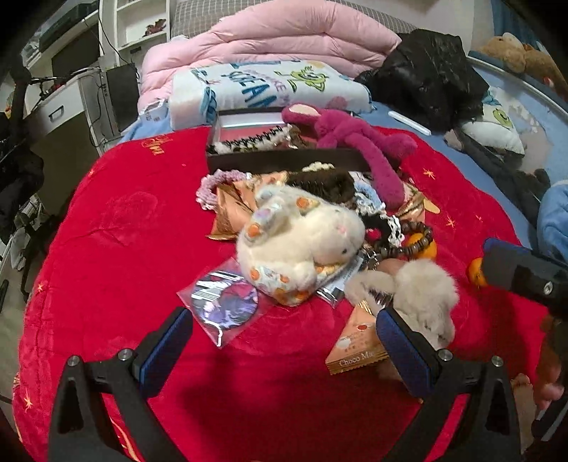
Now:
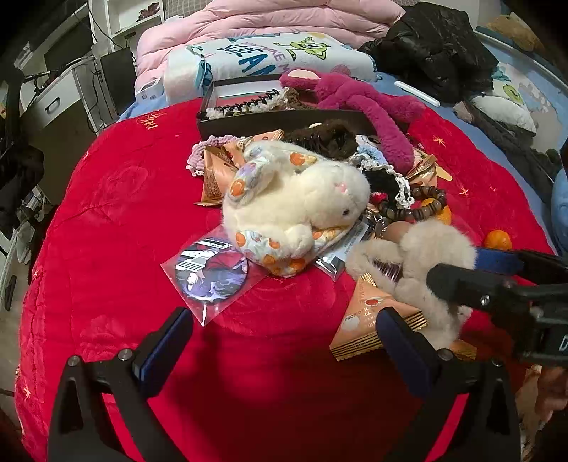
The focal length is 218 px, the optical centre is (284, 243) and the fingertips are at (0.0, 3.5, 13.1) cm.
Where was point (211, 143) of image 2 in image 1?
[220, 178]
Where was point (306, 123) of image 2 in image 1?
[307, 161]
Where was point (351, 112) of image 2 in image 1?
[348, 151]
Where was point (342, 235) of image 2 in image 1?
[341, 269]
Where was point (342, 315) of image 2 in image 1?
[337, 337]
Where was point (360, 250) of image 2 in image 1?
[357, 279]
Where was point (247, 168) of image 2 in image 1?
[263, 214]
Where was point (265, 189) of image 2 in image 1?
[276, 231]
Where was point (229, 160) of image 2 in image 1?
[239, 197]
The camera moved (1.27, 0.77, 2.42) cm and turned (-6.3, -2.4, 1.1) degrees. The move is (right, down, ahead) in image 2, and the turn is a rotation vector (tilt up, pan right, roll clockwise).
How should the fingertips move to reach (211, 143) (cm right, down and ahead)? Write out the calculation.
Match in image 1: (220, 178)
Lens distortion: too large to triangulate
Depth by eye ≈ 22.7 cm
Right of the camera ≈ -8.6 cm
Down from the camera ≈ -11.8 cm
From the fingertips = (right, down, depth) − fingertips = (-8.6, -11.8, 22.7) − (0.0, 3.5, 13.1) = (-8.6, -15.3, 9.6) cm
Between the fingers? no
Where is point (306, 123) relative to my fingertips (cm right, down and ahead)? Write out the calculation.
Match in image 1: (307, 161)
Lens distortion: too large to triangulate
Depth by eye ≈ 24.9 cm
Right of the camera ≈ 2.8 cm
Down from the camera ≈ -15.5 cm
From the fingertips = (right, down, depth) − fingertips = (2.8, -15.5, 24.9) − (0.0, 3.5, 13.1) = (2.8, -19.0, 11.8) cm
Between the fingers? no
